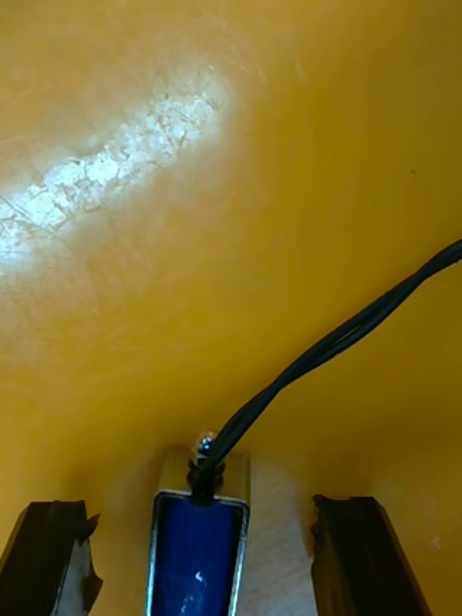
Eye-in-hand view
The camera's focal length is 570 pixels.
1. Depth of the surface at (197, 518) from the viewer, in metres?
0.096
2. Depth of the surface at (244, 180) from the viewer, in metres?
0.090
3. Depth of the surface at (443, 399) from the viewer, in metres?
0.100
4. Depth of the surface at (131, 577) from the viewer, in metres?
0.113
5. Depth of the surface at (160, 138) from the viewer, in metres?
0.089
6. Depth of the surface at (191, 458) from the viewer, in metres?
0.102
